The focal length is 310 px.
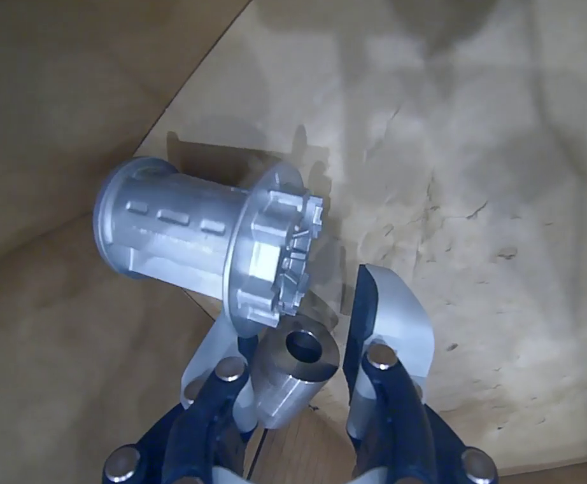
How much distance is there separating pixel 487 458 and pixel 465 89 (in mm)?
106

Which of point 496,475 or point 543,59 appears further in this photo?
point 543,59

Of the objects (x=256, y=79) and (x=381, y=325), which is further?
(x=256, y=79)

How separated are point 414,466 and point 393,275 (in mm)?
62

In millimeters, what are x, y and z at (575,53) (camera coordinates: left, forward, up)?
(-84, 86, 58)

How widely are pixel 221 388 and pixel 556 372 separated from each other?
0.159 metres

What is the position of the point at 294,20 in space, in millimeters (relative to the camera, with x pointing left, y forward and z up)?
(0, 108, 73)

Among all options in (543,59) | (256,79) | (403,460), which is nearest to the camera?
(403,460)

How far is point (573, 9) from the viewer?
0.082 meters

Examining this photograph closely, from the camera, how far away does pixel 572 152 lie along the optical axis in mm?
95

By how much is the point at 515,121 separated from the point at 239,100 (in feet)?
0.321

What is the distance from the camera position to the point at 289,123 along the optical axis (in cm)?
12.2

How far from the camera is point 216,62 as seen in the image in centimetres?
12.0

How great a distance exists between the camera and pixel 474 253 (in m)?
0.118

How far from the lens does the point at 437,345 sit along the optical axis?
14.3cm

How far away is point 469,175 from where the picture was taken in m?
0.108

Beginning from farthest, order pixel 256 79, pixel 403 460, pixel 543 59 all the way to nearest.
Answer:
1. pixel 256 79
2. pixel 543 59
3. pixel 403 460

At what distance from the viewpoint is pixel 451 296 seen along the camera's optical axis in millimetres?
129

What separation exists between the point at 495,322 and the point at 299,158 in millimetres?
112

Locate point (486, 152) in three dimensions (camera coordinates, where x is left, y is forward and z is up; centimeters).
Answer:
(-6.7, 10.4, 3.0)

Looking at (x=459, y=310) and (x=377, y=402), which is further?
(x=459, y=310)

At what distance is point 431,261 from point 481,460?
7.7 centimetres

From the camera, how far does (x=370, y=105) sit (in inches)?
4.38
